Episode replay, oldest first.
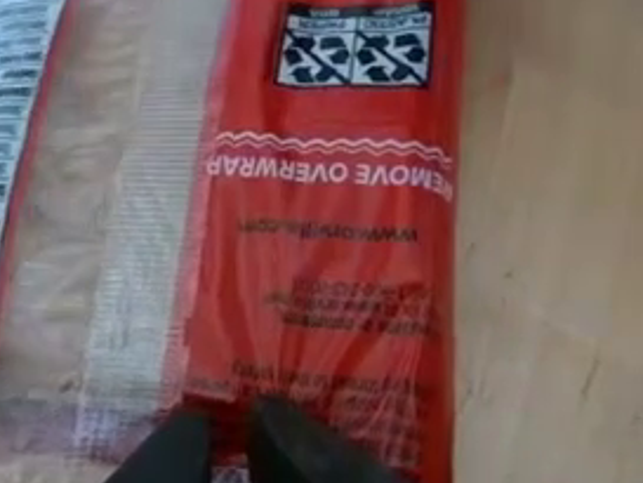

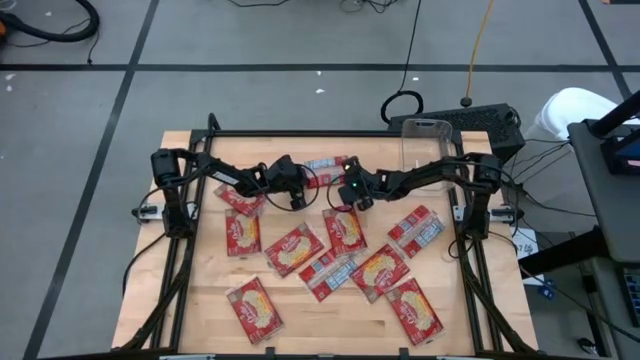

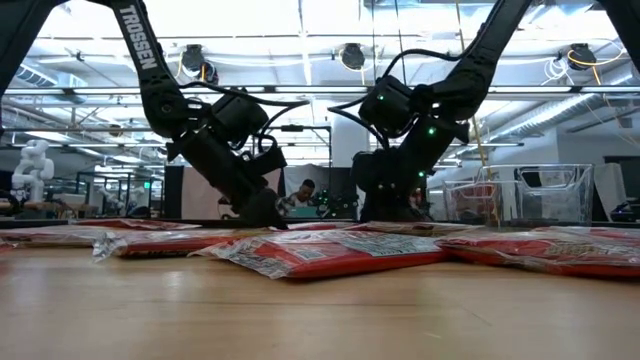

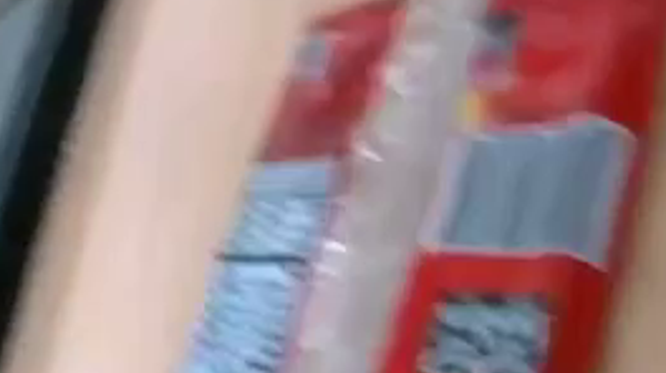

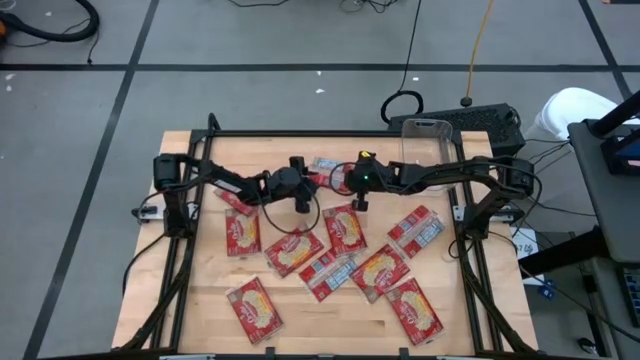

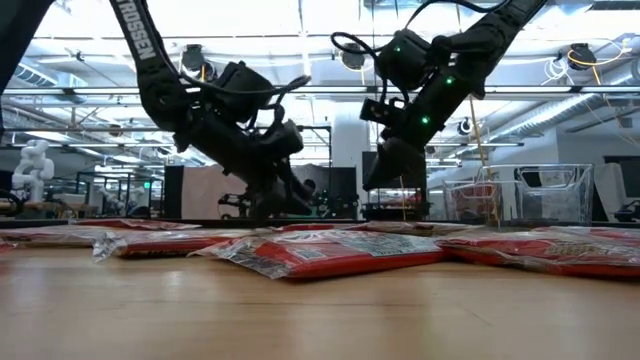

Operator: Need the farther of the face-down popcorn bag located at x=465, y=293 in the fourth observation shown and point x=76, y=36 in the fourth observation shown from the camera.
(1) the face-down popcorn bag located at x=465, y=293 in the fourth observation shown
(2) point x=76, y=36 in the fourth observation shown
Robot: (2) point x=76, y=36 in the fourth observation shown
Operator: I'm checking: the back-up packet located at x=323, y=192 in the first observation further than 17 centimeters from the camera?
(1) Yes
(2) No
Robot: (2) No
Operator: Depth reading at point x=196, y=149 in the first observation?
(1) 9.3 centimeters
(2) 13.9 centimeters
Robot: (1) 9.3 centimeters
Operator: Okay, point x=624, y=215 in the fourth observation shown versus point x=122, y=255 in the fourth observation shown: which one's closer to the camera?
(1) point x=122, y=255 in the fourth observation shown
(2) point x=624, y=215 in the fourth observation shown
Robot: (2) point x=624, y=215 in the fourth observation shown
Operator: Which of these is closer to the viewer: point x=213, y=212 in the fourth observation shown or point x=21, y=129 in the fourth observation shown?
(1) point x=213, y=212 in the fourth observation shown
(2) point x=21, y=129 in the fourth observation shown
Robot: (1) point x=213, y=212 in the fourth observation shown
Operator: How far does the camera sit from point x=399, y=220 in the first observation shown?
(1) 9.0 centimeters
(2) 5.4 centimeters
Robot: (1) 9.0 centimeters
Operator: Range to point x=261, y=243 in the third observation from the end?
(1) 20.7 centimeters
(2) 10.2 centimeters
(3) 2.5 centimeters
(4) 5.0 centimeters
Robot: (1) 20.7 centimeters
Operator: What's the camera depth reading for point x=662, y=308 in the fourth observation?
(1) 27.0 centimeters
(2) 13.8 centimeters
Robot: (2) 13.8 centimeters
